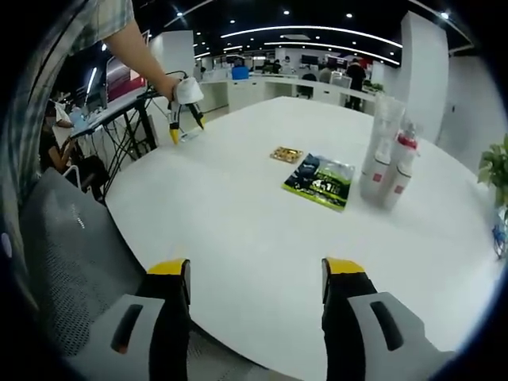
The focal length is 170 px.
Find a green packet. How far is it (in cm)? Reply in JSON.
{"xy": [319, 181], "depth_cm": 30.0}
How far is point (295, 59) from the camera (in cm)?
433.8
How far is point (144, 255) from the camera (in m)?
0.19
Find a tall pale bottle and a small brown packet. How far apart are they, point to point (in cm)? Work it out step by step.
Tall pale bottle: at (379, 139), depth: about 21.2 cm
Small brown packet: at (286, 154), depth: about 38.6 cm
Gap in the image plane: about 13.1 cm
Depth gap = 38.6 - 21.2 = 17.4 cm
Distance = sqrt(gap in the image plane^2 + depth gap^2) = sqrt(13.1^2 + 17.4^2) = 21.8 cm
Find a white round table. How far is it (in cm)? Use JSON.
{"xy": [262, 230], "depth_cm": 22.8}
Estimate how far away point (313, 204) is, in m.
0.26
